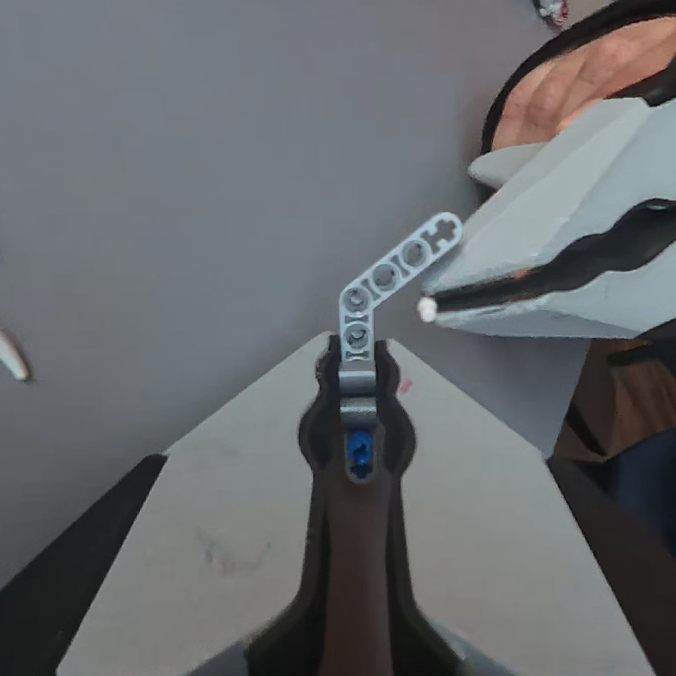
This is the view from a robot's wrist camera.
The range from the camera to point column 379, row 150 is 0.218 meters.
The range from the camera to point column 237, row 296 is 0.152 meters.
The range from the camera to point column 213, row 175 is 0.157 meters.
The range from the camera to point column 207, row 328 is 0.142 meters.
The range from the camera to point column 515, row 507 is 0.083 meters.
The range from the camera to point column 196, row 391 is 0.135 meters.
